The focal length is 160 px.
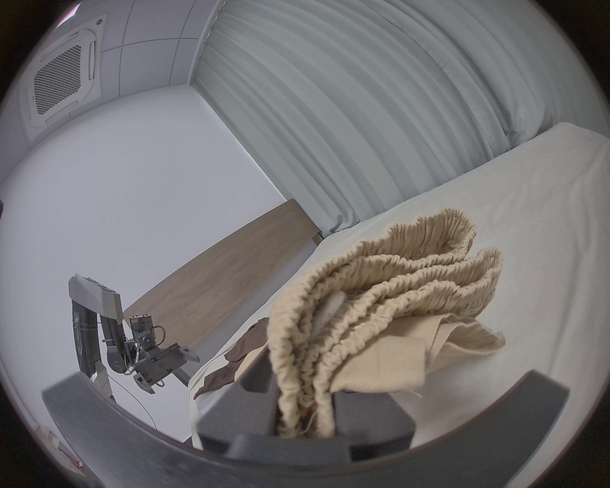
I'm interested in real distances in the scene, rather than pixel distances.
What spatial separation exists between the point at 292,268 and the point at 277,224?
36.1cm

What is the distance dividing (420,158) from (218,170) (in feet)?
4.800

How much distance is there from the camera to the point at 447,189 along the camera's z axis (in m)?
0.647

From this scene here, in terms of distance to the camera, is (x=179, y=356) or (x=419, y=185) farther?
(x=419, y=185)

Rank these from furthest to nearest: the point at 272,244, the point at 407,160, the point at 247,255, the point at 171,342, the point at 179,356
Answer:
the point at 272,244 > the point at 247,255 > the point at 407,160 > the point at 171,342 > the point at 179,356

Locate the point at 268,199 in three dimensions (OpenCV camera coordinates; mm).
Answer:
(-314, -395, 1401)

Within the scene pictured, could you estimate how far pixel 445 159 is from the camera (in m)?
0.675

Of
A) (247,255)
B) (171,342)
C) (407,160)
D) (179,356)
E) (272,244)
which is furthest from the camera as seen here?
(272,244)

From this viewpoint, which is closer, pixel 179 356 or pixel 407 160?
pixel 179 356

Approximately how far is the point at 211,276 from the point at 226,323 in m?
0.293

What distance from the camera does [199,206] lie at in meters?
1.040

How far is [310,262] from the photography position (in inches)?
44.05

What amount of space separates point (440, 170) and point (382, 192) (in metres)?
0.391

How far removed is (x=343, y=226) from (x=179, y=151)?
1.512 metres

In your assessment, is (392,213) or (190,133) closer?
(392,213)

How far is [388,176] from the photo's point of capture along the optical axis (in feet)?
3.115

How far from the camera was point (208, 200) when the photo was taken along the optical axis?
1.088 m

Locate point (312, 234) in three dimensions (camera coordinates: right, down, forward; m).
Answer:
(0.071, -0.087, 1.446)

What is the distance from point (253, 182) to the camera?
1.364m

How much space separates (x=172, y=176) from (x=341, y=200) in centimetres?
131.6

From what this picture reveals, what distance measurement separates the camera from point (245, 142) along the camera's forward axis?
4.389 feet

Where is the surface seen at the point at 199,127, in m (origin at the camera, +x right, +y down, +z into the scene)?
(-1.007, -1.116, 1.195)

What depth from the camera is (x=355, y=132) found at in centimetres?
89.8
